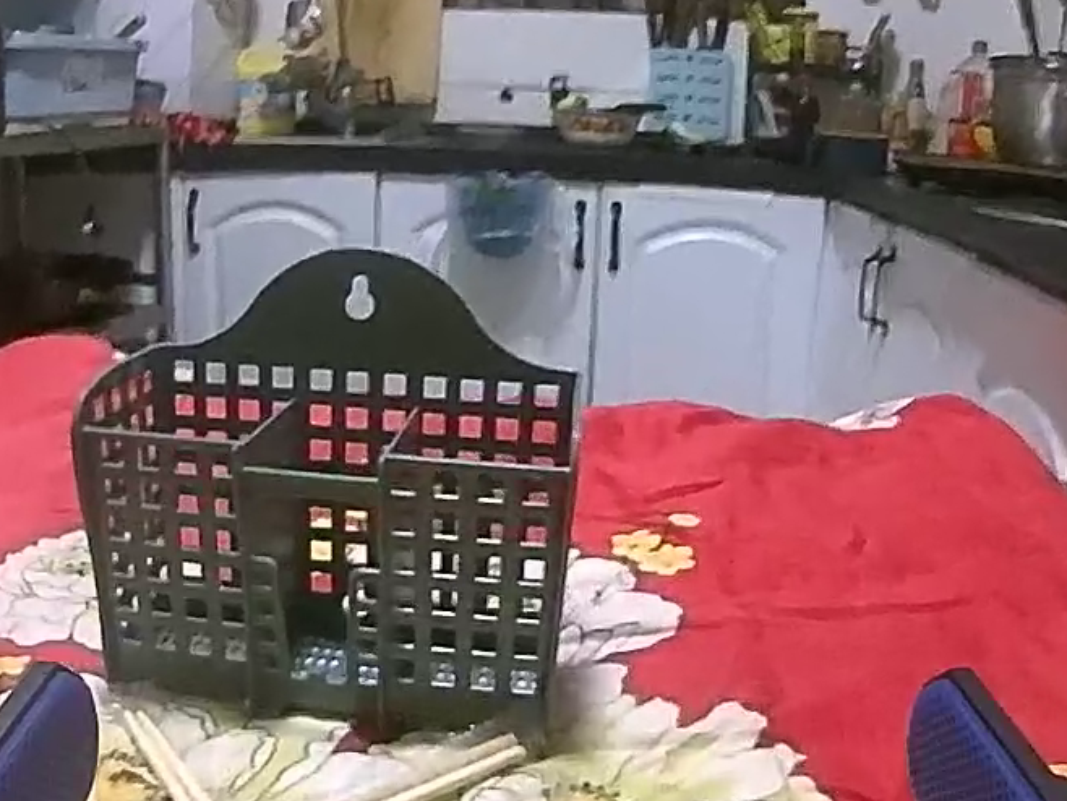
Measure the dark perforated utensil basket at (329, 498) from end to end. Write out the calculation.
Real size ≈ 17.4 cm
Edge pixels: (297, 709), (345, 252)
Size in the image = √((345 - 297)² + (709 - 252)²) = 460 px
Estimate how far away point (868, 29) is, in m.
2.088
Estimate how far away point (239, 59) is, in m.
2.269
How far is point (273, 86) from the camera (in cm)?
225.3
